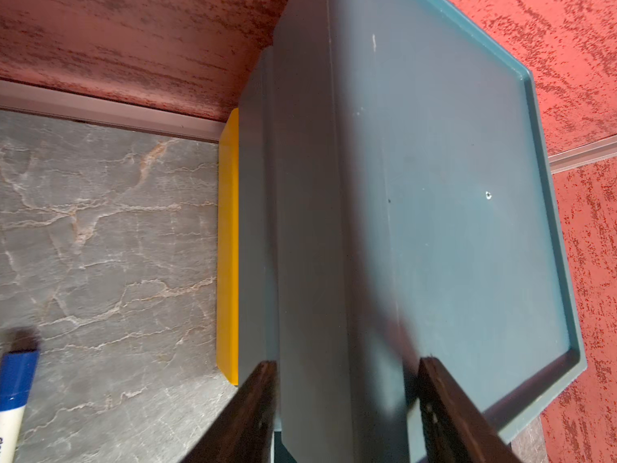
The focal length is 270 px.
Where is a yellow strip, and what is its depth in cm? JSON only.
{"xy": [228, 141], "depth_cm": 24.0}
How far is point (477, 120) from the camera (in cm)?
15.2
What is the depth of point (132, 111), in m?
0.254
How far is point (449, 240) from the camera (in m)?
0.117
